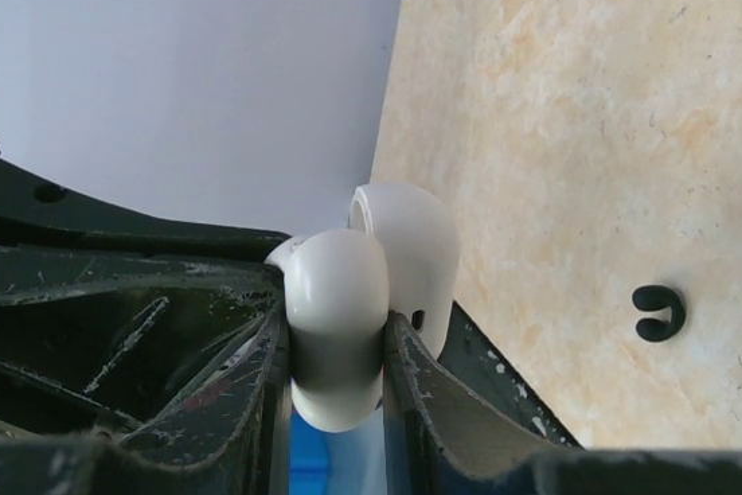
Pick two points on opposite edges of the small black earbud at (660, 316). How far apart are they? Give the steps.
True span ≈ 2.5 cm
Opposite edges: (656, 285), (664, 340)
Span in the image = sqrt((664 - 656)^2 + (340 - 285)^2) = 56 px
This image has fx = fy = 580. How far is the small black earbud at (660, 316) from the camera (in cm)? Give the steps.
Distance from the camera = focal length * true span / span in the image = 580 * 2.5 / 56 = 25.9 cm
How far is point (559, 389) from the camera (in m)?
0.349
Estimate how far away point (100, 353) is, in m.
0.171
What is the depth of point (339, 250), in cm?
12.5
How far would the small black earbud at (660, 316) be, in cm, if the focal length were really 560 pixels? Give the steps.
Distance from the camera = focal length * true span / span in the image = 560 * 2.5 / 56 = 25.0 cm
